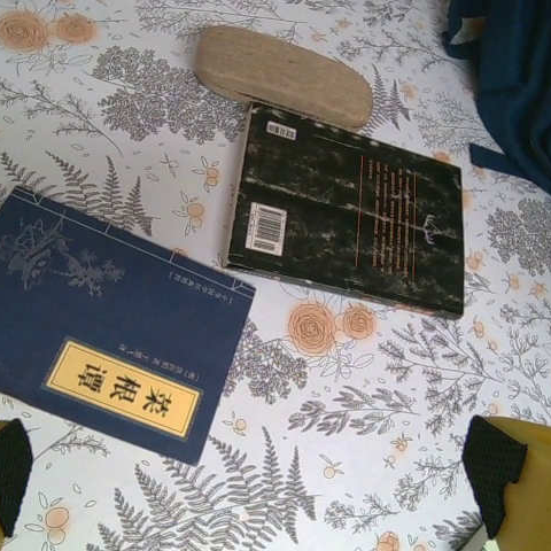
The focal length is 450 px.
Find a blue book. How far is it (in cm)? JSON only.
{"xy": [39, 287], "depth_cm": 28.5}
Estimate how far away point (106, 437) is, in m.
0.283
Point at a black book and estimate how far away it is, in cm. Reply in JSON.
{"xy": [349, 224], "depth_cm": 36.4}
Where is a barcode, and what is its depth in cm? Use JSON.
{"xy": [268, 218], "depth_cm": 34.4}
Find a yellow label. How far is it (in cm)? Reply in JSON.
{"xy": [122, 388], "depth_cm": 28.1}
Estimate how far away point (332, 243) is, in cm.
35.4
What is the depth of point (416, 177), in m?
0.400
